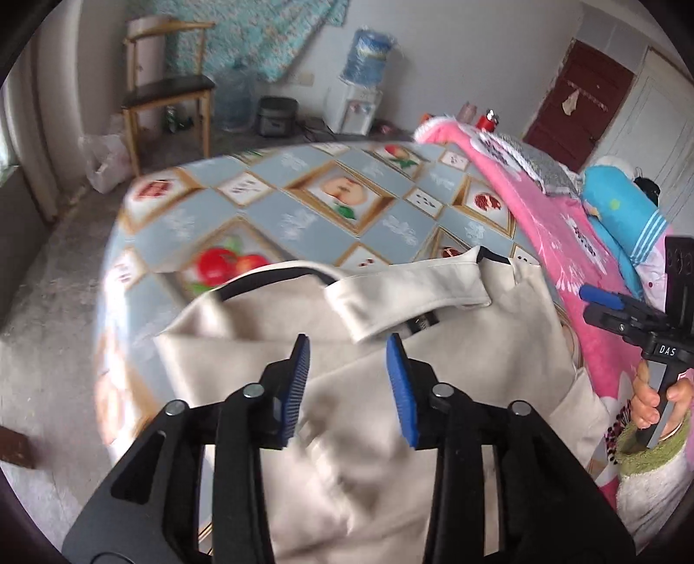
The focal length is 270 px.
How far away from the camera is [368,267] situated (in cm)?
31.8

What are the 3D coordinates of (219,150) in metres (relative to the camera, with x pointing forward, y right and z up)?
(1.185, -0.688, 0.668)

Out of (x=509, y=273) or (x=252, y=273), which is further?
(x=509, y=273)

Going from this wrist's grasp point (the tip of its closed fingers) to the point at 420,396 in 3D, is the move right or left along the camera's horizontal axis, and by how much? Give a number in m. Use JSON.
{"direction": "right", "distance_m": 0.023}

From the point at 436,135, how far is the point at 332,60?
1267 mm

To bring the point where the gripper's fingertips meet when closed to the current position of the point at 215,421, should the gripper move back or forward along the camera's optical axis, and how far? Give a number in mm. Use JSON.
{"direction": "back", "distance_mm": 65}

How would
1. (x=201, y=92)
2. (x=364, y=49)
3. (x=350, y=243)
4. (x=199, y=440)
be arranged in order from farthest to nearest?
(x=364, y=49)
(x=201, y=92)
(x=350, y=243)
(x=199, y=440)

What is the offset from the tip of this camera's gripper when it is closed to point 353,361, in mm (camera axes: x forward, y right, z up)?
(90, 4, -38)

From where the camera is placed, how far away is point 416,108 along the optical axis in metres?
1.807

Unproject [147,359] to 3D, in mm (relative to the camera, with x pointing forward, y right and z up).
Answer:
(181, -181, -75)

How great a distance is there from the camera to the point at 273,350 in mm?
212

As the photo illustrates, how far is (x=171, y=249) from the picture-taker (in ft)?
0.835

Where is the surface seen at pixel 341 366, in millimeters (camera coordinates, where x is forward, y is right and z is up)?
(214, -7, -76)

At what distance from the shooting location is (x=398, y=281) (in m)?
0.264

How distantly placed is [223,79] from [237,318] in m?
1.579

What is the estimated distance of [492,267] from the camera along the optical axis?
0.373m

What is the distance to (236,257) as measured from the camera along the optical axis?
275 millimetres

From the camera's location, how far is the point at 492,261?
0.376 metres

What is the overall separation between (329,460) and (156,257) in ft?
0.883

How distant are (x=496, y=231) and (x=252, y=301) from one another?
420mm

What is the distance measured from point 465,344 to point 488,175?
487 mm

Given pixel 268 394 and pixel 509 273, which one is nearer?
pixel 268 394

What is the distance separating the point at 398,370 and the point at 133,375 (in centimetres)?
23.1

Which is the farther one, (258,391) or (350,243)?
(350,243)

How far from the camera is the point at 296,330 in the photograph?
0.237 m

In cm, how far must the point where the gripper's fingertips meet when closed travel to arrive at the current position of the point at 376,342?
11.6

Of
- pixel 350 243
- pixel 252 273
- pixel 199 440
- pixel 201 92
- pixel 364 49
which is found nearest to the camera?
pixel 199 440
